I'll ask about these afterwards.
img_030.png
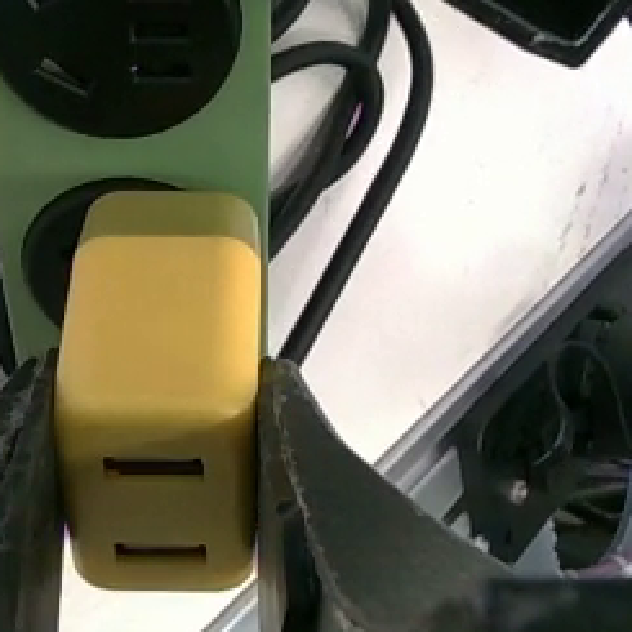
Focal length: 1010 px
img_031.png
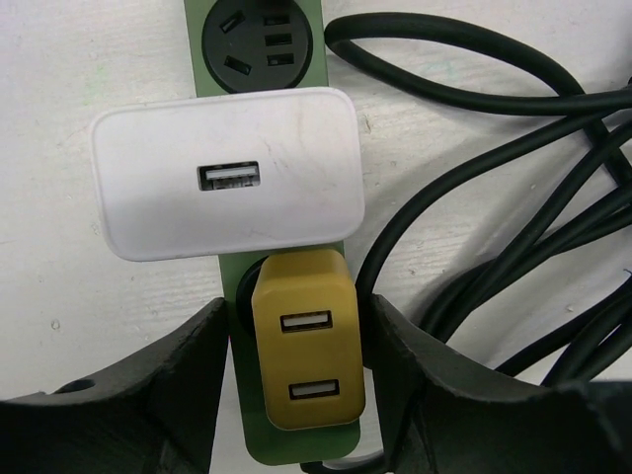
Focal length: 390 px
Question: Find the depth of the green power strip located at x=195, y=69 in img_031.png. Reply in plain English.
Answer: It's 5.0 inches away.

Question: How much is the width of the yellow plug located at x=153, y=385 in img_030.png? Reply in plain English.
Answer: That'd be about 1.0 inches.

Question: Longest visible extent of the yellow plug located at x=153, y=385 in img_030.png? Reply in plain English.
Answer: Around 2.1 inches, longest side.

